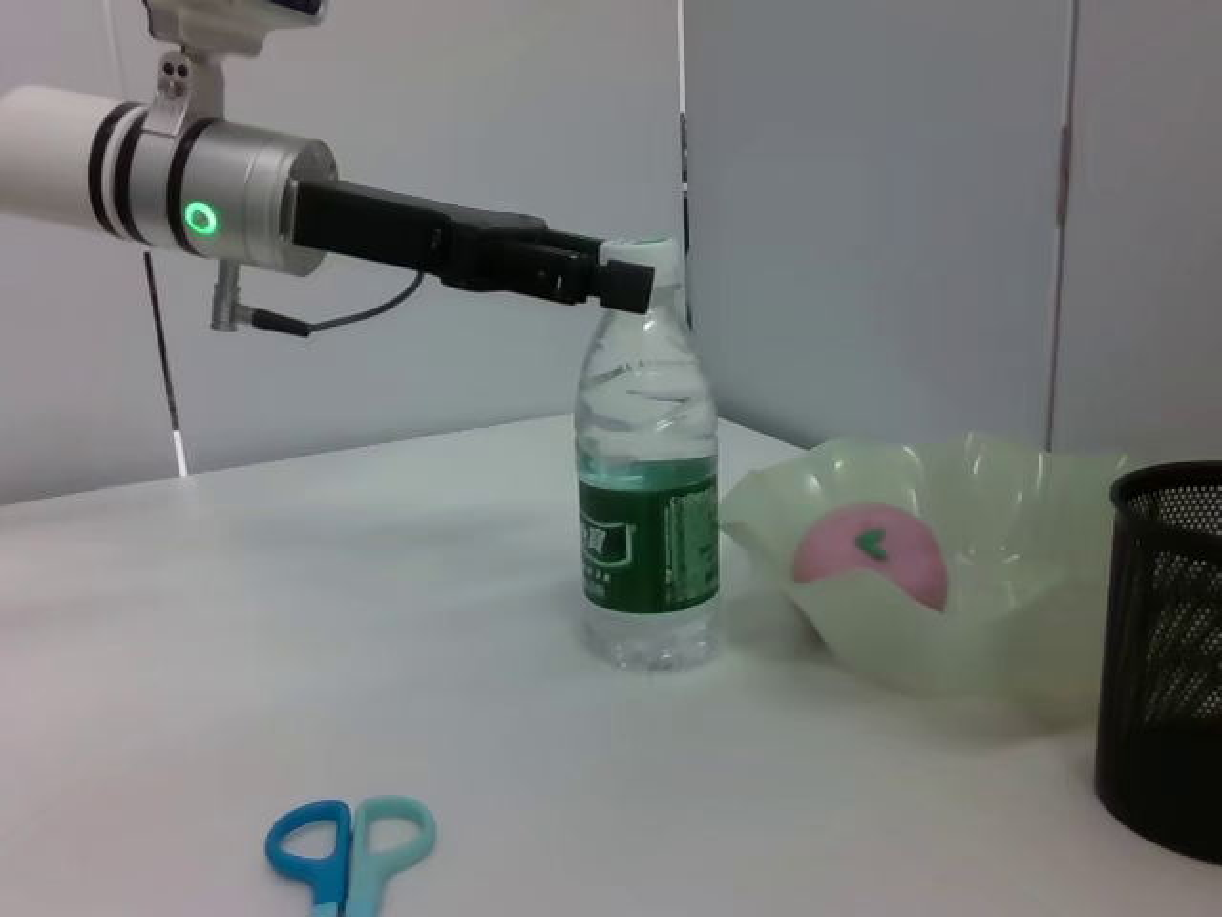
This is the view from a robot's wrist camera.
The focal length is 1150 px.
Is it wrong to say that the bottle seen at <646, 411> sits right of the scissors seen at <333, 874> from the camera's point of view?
no
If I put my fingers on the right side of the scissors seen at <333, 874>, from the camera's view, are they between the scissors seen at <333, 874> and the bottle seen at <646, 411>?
yes
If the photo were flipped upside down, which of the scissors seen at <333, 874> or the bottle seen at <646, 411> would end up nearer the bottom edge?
the bottle
